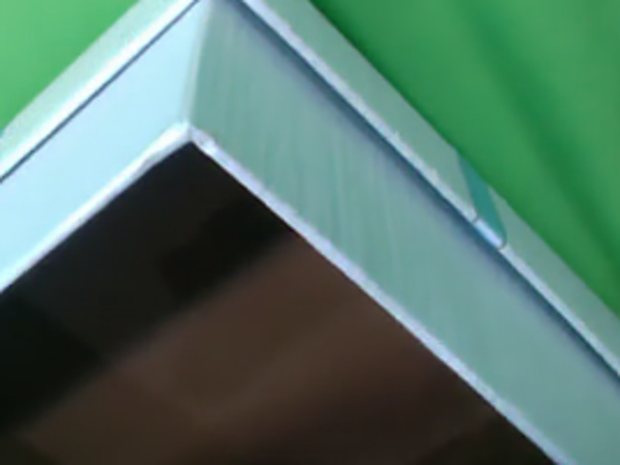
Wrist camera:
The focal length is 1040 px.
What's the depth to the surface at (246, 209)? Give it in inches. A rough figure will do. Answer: Estimated at 10 inches.
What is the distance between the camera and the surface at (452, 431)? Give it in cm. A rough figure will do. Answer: 28 centimeters from the camera.
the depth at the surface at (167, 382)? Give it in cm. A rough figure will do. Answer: The surface at (167, 382) sits about 28 centimeters away.
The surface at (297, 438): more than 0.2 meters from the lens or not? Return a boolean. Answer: true
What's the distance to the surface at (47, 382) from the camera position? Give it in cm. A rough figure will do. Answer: 28 centimeters from the camera.
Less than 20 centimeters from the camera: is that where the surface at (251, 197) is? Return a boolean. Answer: false
